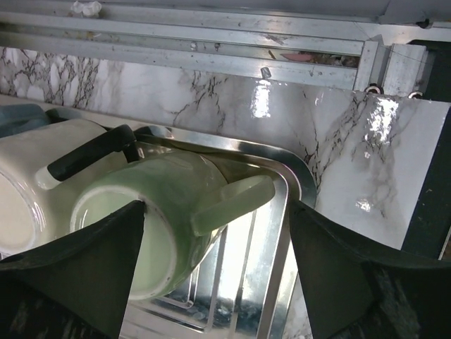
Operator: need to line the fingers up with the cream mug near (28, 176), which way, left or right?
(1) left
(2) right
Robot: 1
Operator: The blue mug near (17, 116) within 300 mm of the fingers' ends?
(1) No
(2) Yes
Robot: 2
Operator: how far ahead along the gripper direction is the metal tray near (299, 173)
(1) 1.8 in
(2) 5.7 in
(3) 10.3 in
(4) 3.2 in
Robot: 1
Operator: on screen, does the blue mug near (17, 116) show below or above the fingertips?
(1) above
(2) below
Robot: 1
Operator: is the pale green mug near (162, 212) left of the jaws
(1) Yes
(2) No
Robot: 1
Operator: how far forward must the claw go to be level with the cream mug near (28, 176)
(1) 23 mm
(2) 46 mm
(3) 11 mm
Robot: 1
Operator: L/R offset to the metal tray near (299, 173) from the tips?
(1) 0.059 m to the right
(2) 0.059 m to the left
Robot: 1
